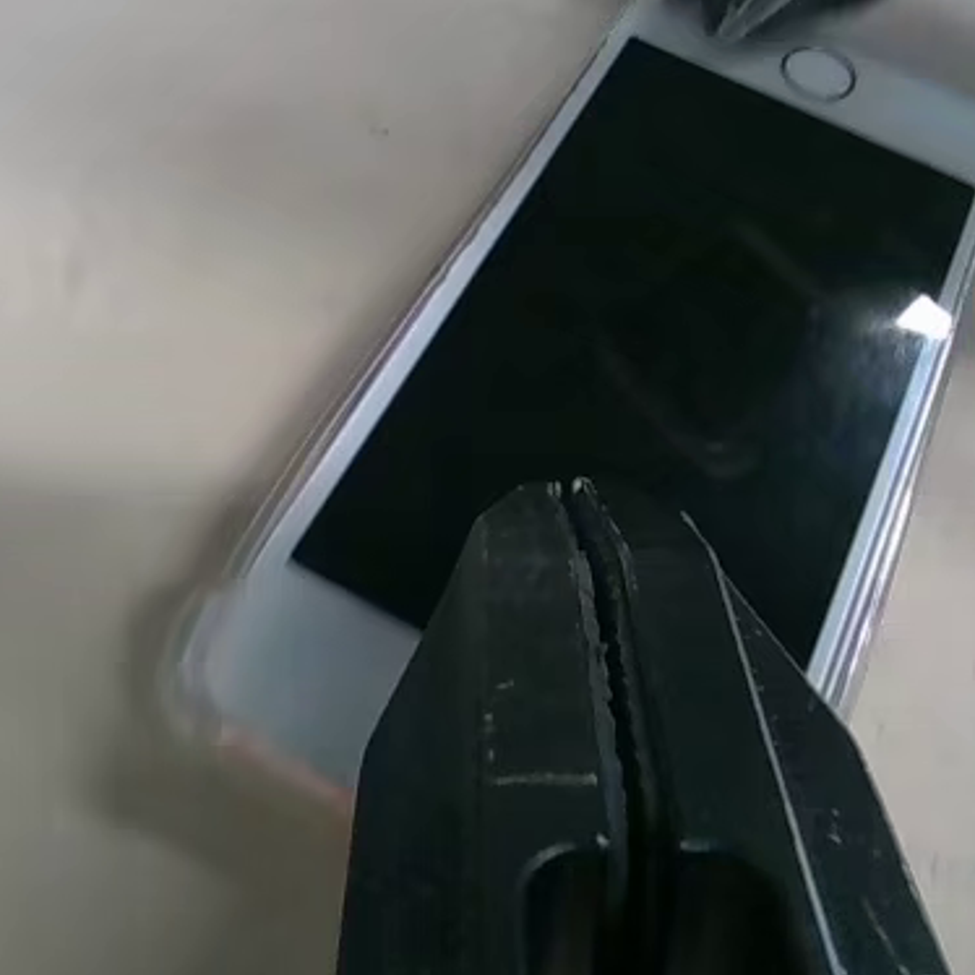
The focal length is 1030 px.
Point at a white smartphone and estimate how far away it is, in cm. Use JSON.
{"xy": [699, 303], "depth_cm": 12.9}
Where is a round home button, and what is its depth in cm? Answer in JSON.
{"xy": [817, 74], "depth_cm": 15.3}
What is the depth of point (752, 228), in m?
0.136
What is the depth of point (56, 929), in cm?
8.7
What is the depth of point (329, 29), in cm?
15.3
